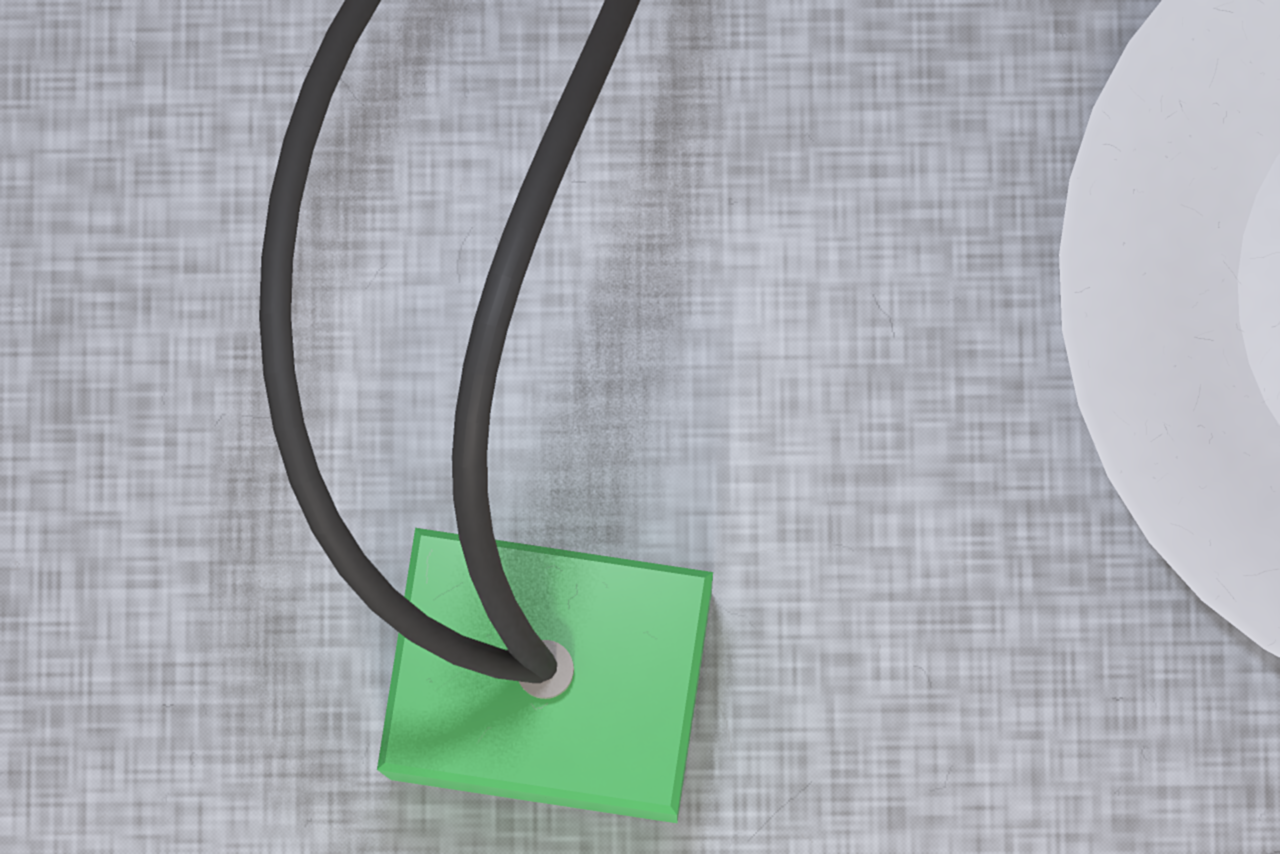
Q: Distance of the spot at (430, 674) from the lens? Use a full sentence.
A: The photo places the spot at (430, 674) at a depth of 109.2cm.
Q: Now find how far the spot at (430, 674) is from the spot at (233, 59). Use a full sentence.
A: The Euclidean distance from the spot at (233, 59) to the spot at (430, 674) measures 19.2cm.
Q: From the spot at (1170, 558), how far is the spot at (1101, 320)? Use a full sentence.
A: The distance of the spot at (1170, 558) from the spot at (1101, 320) is about 6.7cm.
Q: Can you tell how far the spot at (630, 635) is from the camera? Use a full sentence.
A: The camera sees the spot at (630, 635) at a depth of 109.3cm.
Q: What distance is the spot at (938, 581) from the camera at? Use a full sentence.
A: From the lens, the spot at (938, 581) is about 115.1cm away.
